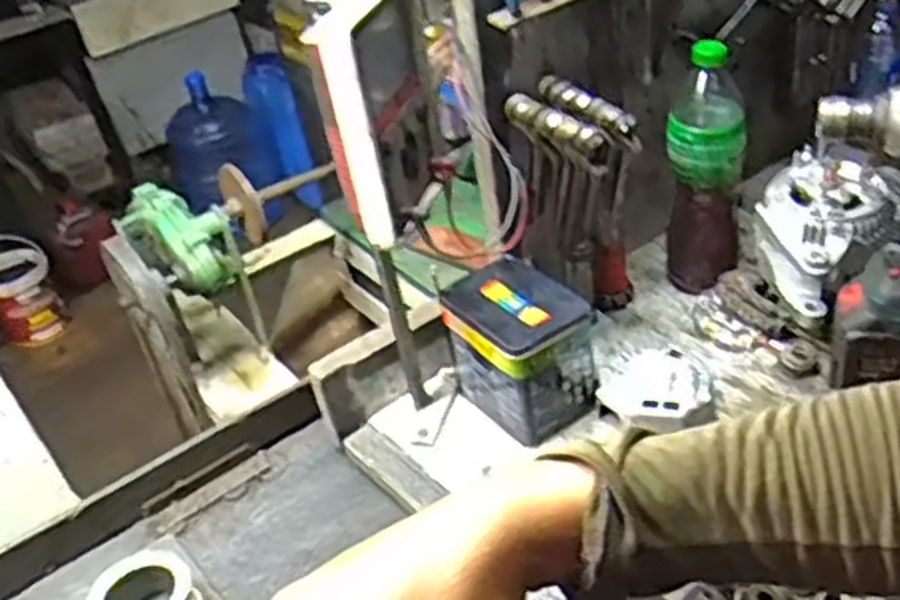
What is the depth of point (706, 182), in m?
0.93
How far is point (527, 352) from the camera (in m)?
0.84
